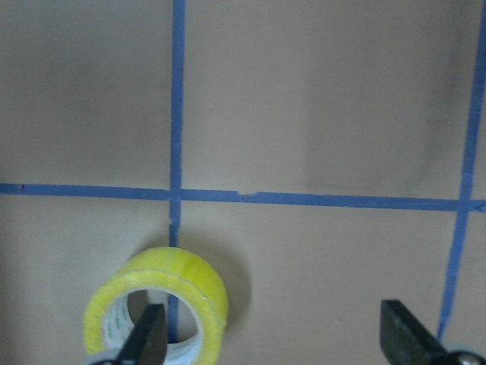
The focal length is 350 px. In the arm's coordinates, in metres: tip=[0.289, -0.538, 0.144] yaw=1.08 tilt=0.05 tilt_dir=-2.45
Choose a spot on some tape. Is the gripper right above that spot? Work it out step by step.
Tape: pixel (172, 270)
Going straight down, the gripper lands at: (267, 235)
Gap right in the picture: about -0.074 m
Gap up in the picture: about -0.018 m
Picture right, in the arm's axes = (cos(yaw), sin(yaw)) = (cos(1.08), sin(1.08)) = (0.471, 0.882)
Picture up, in the arm's axes = (-sin(yaw), cos(yaw)) = (-0.882, 0.471)
Move = gap right * picture right + gap up * picture up = -0.074 * (0.471, 0.882) + (-0.018) * (-0.882, 0.471) = (-0.019, -0.074) m
Target = tip + move = (0.289, -0.538) + (-0.019, -0.074) = (0.270, -0.612) m
Distance to move = sqrt((-0.019)^2 + (-0.074)^2) = 0.076 m
Lined up (within 0.02 m)? 0.076 >= 0.02, so no
